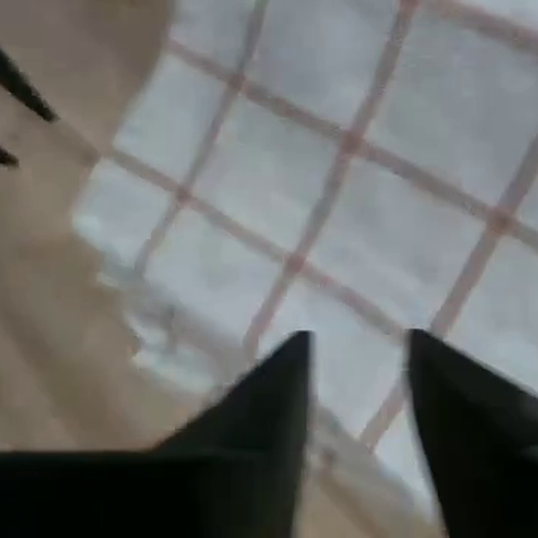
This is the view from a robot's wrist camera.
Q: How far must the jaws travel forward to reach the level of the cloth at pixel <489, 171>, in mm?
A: Around 103 mm
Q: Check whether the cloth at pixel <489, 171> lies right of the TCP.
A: Yes
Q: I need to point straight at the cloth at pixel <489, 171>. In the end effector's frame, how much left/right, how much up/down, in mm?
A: 59 mm right, then 25 mm up
